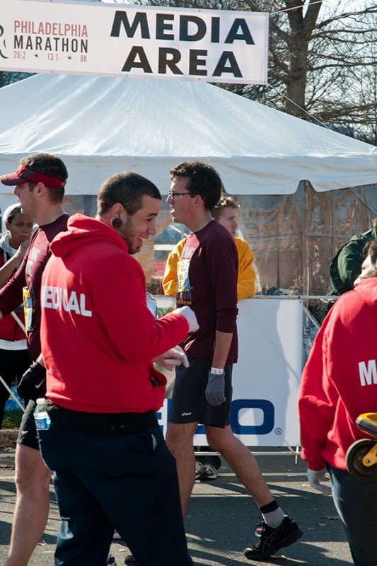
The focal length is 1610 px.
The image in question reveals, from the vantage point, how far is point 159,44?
14.3 meters

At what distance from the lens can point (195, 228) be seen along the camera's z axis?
29.2 feet

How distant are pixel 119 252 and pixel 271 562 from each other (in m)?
3.78

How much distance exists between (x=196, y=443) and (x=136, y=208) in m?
6.54

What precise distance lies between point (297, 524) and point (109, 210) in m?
3.90

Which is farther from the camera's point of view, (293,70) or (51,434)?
(293,70)

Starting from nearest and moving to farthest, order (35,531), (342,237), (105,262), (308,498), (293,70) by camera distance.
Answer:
(105,262) → (35,531) → (308,498) → (342,237) → (293,70)

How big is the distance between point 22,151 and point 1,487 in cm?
482

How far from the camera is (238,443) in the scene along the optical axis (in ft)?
29.9

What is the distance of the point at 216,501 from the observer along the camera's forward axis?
11148mm

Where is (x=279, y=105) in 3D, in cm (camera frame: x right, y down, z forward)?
(220, -429, 3884)

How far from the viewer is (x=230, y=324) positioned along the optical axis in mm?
8570

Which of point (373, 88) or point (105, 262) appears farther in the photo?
point (373, 88)

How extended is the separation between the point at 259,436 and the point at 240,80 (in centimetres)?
387

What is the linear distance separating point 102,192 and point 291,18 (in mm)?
31929

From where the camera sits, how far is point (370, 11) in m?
36.1

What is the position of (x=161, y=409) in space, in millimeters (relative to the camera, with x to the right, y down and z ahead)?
(-202, 953, 12094)

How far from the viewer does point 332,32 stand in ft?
121

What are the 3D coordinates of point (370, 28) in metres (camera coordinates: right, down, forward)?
(4.09, -5.72, 36.28)

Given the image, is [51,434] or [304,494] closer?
[51,434]

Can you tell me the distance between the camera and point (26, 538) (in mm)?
6969

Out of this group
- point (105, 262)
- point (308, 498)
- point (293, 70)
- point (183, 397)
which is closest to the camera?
point (105, 262)

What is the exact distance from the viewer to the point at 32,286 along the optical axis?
23.6 ft
